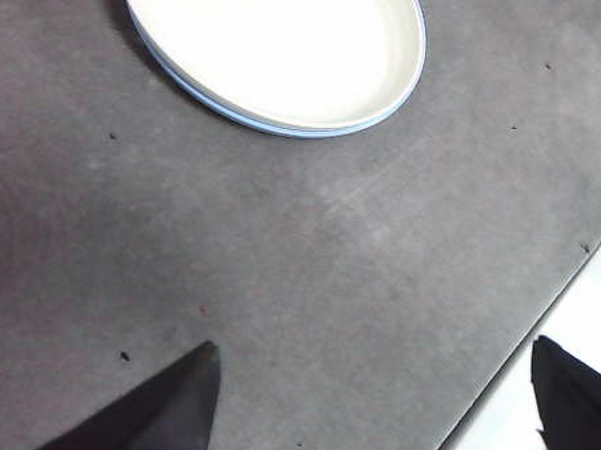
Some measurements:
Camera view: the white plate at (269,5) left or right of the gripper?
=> left
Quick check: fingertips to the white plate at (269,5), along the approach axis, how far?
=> 0.333 m
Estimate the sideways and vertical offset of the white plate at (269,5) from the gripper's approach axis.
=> 0.075 m left, then 0.057 m up
